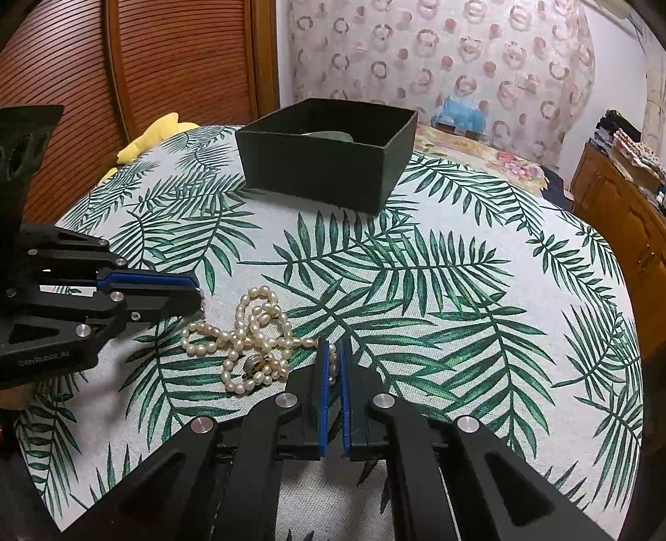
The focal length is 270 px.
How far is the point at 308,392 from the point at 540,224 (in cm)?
25.5

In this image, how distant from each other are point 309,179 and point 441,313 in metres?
0.137

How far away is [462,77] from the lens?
1374mm

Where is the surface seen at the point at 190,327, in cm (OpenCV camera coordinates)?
(-8.2, 3.2, 13.8)

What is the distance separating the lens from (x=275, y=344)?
131mm

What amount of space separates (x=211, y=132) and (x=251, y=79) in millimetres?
1053

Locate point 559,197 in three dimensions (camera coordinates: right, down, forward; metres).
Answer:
(0.990, -0.332, 0.839)

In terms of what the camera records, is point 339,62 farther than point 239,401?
Yes

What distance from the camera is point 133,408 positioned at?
10.3 cm

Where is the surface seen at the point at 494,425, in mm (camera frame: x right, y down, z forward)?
(79, 74, 98)

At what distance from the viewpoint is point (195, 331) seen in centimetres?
13.6

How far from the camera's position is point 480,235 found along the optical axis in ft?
0.616

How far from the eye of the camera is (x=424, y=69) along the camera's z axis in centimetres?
144.9

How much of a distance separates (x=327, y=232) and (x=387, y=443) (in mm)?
147

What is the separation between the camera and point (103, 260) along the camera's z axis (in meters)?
0.111

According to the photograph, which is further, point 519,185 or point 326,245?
point 519,185

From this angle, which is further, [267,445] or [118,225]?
[118,225]

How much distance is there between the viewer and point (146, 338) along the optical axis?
132 millimetres

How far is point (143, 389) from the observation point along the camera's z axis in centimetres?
11.1

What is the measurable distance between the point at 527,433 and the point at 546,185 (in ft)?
4.157

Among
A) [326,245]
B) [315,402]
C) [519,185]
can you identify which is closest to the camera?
[315,402]

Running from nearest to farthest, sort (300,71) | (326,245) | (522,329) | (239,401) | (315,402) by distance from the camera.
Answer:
(315,402), (239,401), (522,329), (326,245), (300,71)

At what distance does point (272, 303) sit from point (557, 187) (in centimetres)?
137.0
